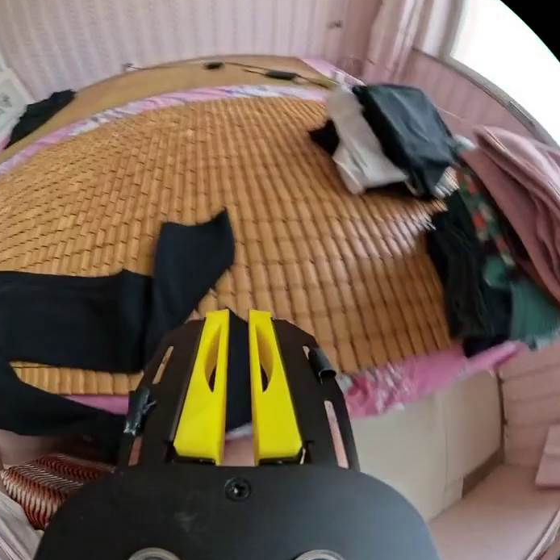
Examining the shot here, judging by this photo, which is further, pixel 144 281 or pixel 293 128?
pixel 293 128

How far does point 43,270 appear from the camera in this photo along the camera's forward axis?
0.954 feet

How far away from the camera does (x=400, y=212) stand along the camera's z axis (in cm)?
47.6

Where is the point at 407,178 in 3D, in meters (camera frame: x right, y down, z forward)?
(0.298, -0.237, 0.464)

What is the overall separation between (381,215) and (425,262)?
5.26 inches

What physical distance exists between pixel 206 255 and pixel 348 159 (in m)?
0.36

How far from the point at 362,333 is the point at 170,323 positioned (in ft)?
0.93

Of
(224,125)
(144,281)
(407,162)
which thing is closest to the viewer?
(144,281)

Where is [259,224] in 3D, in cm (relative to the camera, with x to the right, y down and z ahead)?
(-3.5, -9.8, 39.6)

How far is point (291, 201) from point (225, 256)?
18.2 centimetres

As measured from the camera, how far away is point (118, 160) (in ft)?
1.54

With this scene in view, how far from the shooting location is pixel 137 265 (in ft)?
1.07

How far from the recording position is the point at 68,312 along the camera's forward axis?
264mm

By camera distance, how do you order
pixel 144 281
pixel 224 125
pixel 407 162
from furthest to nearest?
pixel 224 125 > pixel 407 162 > pixel 144 281

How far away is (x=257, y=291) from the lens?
13.14 inches

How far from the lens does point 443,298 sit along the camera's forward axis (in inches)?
15.20

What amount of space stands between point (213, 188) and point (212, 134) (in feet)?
0.83

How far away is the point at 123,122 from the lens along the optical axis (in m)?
0.58

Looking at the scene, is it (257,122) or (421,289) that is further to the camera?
(257,122)

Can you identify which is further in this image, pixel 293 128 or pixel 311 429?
pixel 293 128

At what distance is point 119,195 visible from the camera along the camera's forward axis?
406 mm

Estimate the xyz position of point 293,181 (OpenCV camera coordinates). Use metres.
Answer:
(0.033, -0.212, 0.469)

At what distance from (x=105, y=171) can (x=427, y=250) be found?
786mm
